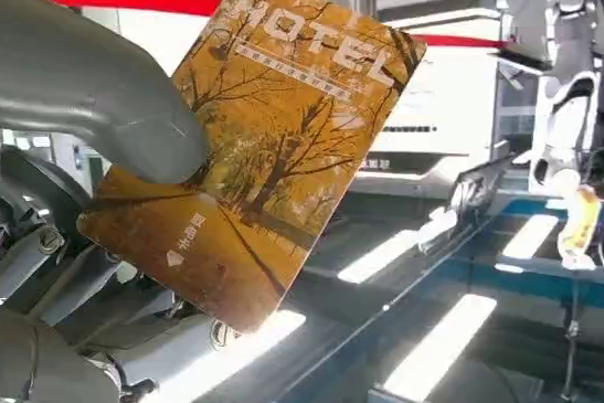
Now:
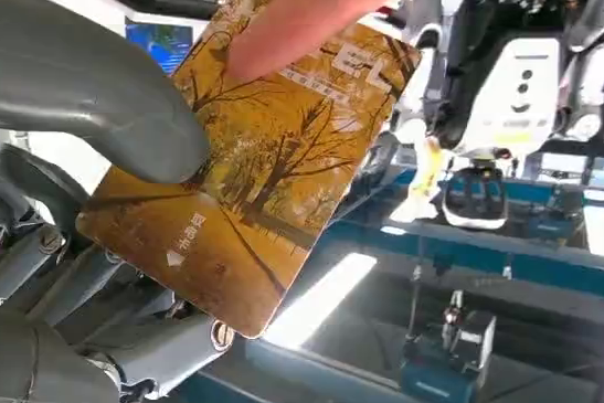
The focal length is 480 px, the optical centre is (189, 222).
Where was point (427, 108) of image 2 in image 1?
[580, 157]
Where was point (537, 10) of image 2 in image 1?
out of view
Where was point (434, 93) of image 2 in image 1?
[589, 141]
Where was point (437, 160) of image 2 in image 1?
[593, 209]
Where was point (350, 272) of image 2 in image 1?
[469, 316]
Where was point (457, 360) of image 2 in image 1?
out of view
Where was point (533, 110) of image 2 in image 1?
out of view
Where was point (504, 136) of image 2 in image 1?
out of view
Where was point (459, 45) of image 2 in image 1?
out of view
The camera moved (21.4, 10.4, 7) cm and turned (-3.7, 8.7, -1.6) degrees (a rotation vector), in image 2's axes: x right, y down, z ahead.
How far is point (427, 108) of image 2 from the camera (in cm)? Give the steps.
Same point in image 1: (580, 157)
Lens distortion: too large to triangulate
Depth by eye ≈ 159.5 cm
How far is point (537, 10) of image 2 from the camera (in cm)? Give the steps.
Same point in image 1: out of view, so can't triangulate
Depth by eye ≈ 151.2 cm
